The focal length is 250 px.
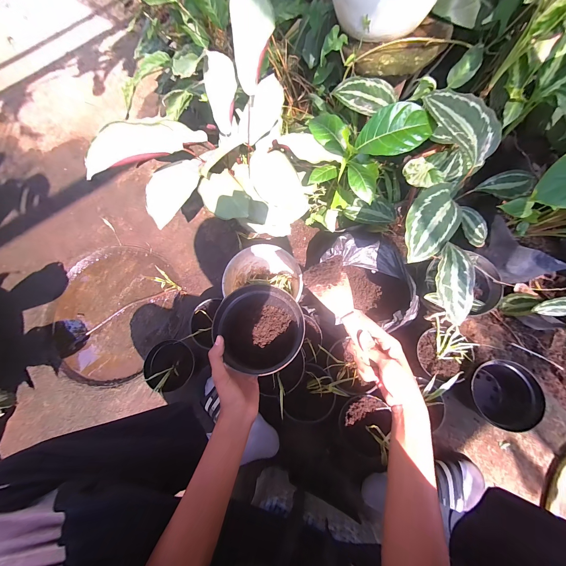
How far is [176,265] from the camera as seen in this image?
86.8cm

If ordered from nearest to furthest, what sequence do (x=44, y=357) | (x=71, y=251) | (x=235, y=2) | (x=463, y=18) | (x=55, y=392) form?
(x=235, y=2) → (x=463, y=18) → (x=55, y=392) → (x=44, y=357) → (x=71, y=251)

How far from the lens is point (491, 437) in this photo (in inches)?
25.34

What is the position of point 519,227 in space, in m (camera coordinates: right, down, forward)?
(0.570, -0.134, 0.610)

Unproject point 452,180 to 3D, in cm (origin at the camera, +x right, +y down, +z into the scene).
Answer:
(38.2, -23.2, 57.1)

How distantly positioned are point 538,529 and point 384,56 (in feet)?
3.064

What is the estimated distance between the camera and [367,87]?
0.612 m

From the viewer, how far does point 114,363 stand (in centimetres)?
77.9

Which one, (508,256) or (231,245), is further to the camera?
(231,245)

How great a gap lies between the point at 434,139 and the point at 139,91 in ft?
3.797

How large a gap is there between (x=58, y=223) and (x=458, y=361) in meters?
1.345

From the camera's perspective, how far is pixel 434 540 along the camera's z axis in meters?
0.320

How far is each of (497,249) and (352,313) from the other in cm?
47.4

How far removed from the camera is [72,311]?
2.791 ft

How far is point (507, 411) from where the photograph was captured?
596 millimetres

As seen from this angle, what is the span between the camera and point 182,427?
0.467m

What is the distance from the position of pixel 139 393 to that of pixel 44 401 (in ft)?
0.877

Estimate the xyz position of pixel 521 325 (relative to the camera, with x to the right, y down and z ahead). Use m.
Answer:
(0.686, 0.121, 0.726)

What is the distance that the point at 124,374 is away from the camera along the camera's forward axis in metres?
0.772

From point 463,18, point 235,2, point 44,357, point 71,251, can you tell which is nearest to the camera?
point 235,2

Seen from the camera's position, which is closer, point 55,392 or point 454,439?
point 454,439

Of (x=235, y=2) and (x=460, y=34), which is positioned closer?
(x=235, y=2)

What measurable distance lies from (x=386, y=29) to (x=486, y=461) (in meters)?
1.042
